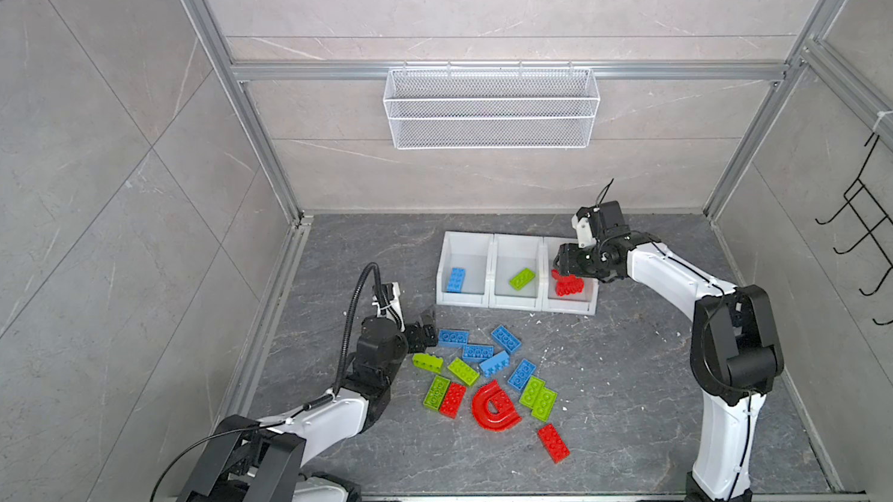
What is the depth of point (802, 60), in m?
0.90
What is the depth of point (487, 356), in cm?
94.1
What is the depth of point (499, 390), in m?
0.90
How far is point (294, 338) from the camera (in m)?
0.99
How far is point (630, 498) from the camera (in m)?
0.79
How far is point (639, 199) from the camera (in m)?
1.24
